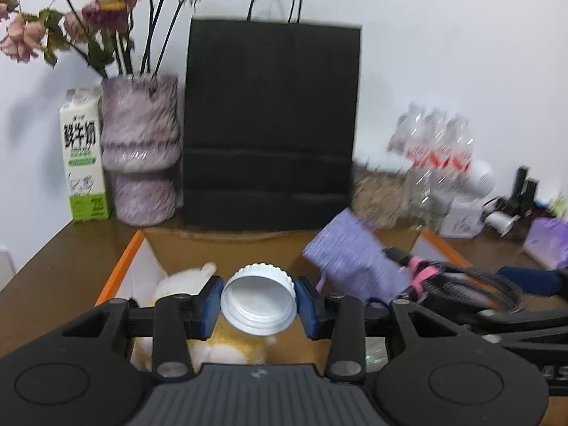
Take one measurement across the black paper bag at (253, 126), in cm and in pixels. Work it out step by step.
Real size ≈ 25.2 cm
Edge pixels: (183, 122), (355, 133)
Size in the image = √((355 − 183)² + (133 − 122)²) = 172 px
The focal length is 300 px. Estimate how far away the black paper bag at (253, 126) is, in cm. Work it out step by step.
Distance from the camera = focal length × real size ÷ size in the image = 300 × 25.2 ÷ 172 = 44.0 cm
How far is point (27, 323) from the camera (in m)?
0.230
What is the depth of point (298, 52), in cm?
37.9
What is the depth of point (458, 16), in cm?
42.9
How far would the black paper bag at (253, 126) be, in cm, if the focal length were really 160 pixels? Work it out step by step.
Distance from the camera = focal length × real size ÷ size in the image = 160 × 25.2 ÷ 172 = 23.4 cm
